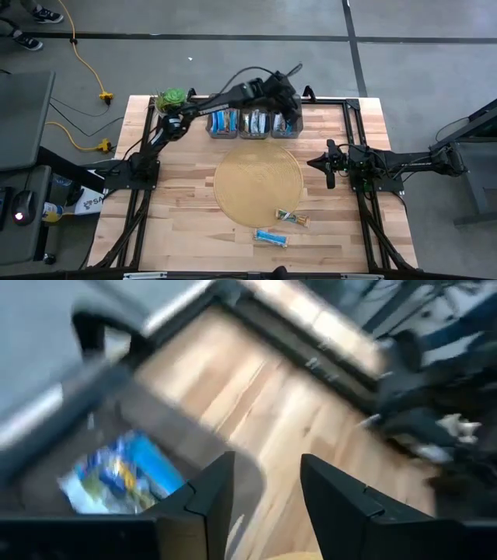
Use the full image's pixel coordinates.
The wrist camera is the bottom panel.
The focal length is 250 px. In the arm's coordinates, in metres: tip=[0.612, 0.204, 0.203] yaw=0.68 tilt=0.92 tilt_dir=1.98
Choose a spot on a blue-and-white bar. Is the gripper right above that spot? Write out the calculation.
Blue-and-white bar: at (116, 474)
Where the gripper would land: (201, 526)
Offset right in the image ≈ -0.086 m
Offset up in the image ≈ 0.035 m
Image right, in the arm's axes = (cos(yaw), sin(yaw)) = (cos(0.68), sin(0.68)) = (0.778, 0.629)
Image up, in the arm's axes = (-sin(yaw), cos(yaw)) = (-0.629, 0.778)
Move = offset right × image right + offset up × image up = -0.086 × (0.778, 0.629) + 0.035 × (-0.629, 0.778) = (-0.089, -0.027) m
New position = tip + move = (0.612, 0.204) + (-0.089, -0.027) = (0.523, 0.177) m
Distance to move = √((-0.089)² + (-0.027)²) = 0.093 m
Lined up (within 0.02 m)? 0.093 ≥ 0.02, so no
